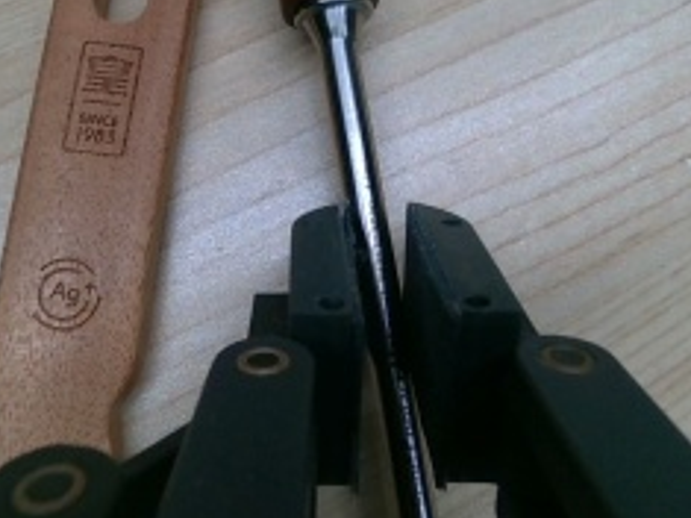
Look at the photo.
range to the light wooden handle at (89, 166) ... 104 mm
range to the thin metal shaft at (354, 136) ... 93 mm
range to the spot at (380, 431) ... 96 mm
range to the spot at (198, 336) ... 112 mm
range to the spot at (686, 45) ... 126 mm
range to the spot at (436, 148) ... 119 mm
